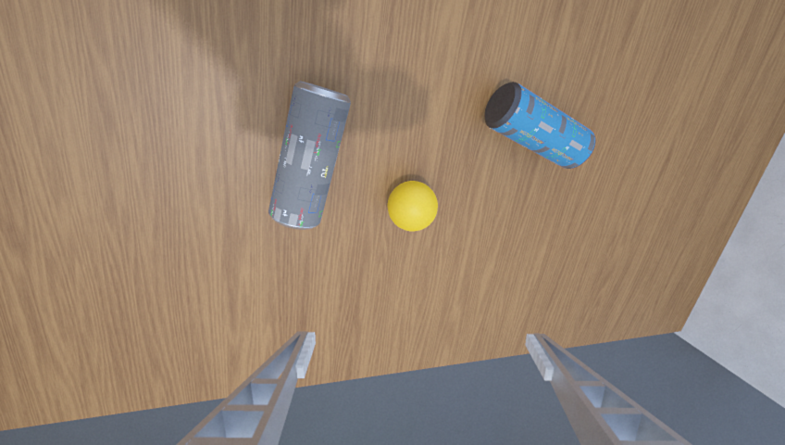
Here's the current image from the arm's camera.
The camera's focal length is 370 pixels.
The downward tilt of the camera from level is 60°.
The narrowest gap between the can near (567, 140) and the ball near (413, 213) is 94 millimeters.
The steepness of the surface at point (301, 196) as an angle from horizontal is 6°.
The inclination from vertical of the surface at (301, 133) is 56°.
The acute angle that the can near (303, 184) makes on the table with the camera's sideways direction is 72°.
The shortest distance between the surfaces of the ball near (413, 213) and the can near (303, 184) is 70 millimeters.
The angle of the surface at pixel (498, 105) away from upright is 0°.
